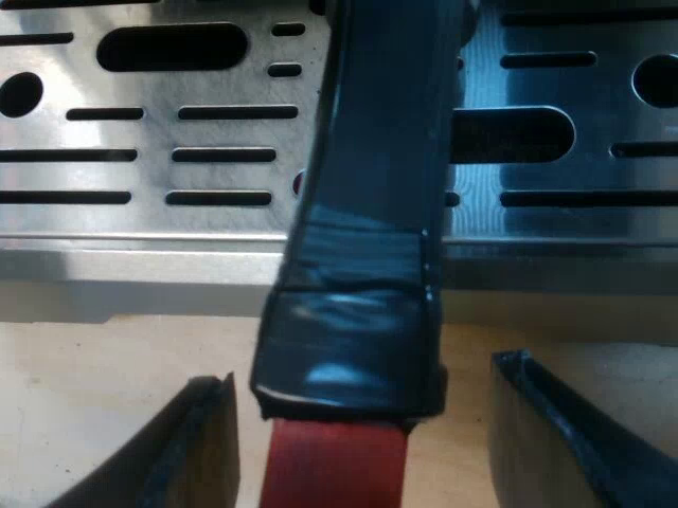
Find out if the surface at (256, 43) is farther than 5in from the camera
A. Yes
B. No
A
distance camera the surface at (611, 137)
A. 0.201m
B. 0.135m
A
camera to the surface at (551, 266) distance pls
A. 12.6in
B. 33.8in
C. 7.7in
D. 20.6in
C
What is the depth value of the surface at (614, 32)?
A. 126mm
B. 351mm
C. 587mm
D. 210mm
D
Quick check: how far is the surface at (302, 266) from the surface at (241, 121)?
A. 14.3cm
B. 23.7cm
A
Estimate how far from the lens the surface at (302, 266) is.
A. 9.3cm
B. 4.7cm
A
